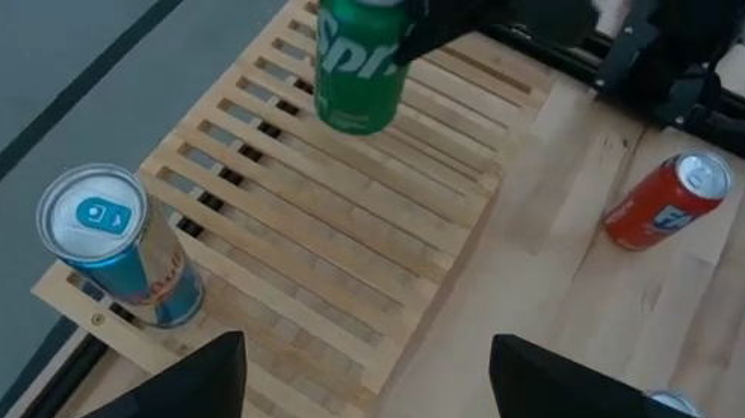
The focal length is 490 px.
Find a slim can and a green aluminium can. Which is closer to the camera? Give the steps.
Slim can: pixel (102, 221), depth ≈ 22.8 cm
Green aluminium can: pixel (364, 24), depth ≈ 28.4 cm
Comparison: 22.8 < 28.4
Closer: slim can
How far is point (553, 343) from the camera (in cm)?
52.8
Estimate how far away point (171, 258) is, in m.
0.273
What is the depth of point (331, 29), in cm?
29.5
